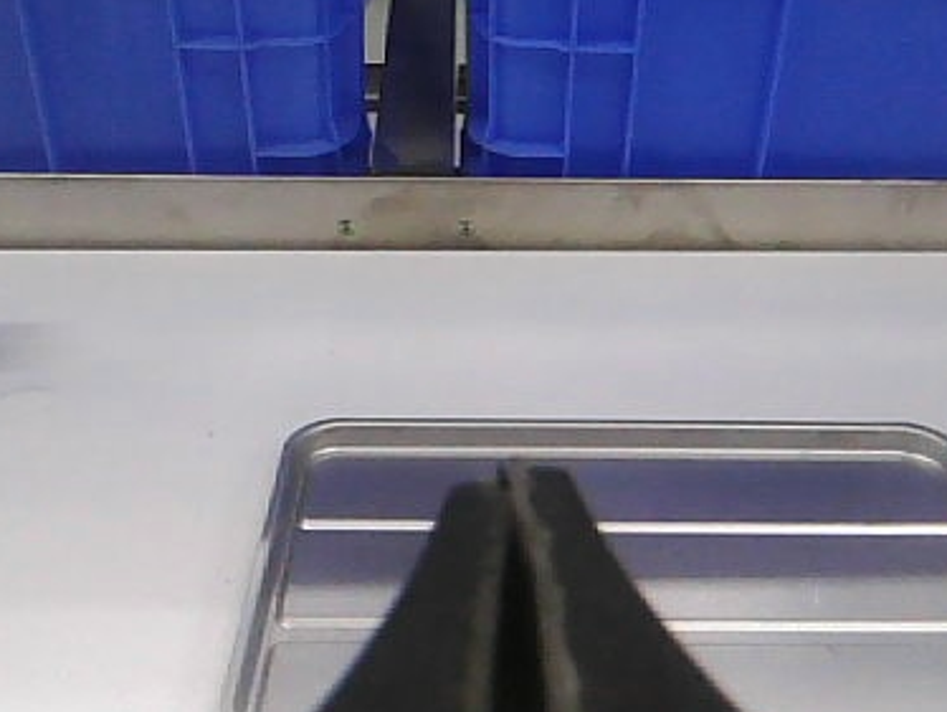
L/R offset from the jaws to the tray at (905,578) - Right by 0.12 metres
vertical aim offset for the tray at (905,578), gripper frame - Down by 0.17 metres
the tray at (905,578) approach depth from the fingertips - 0.23 metres
